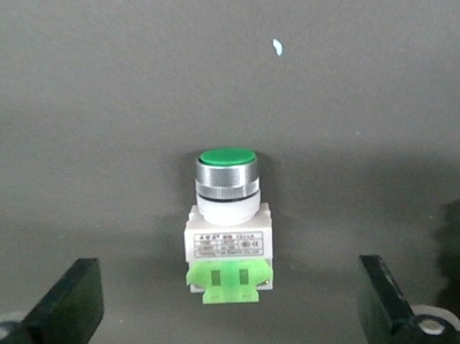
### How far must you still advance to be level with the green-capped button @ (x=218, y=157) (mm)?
35mm.

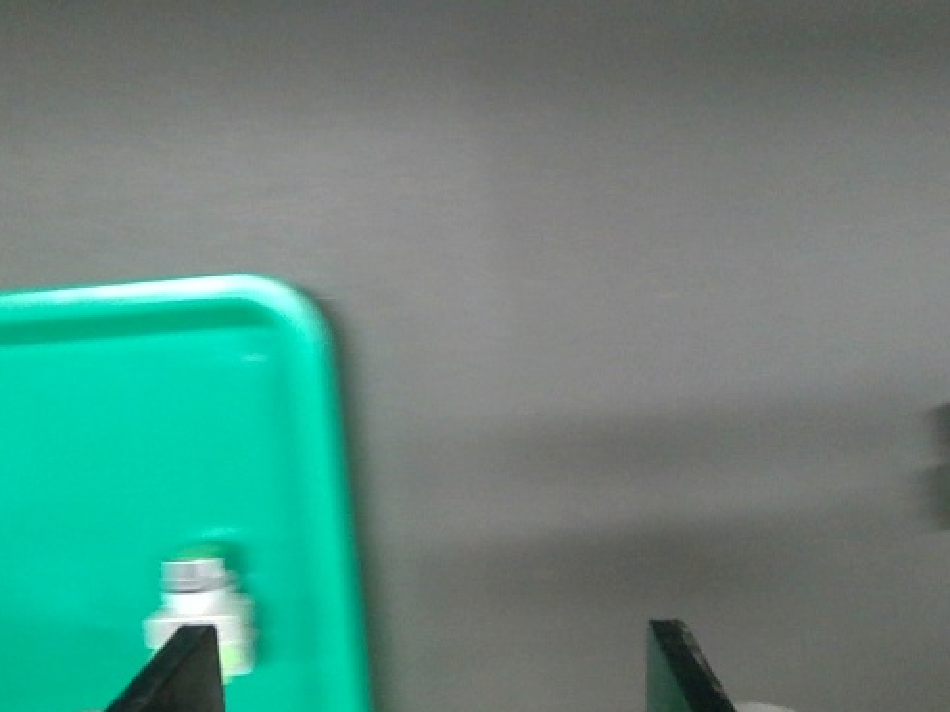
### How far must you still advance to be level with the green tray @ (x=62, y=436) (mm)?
203mm.

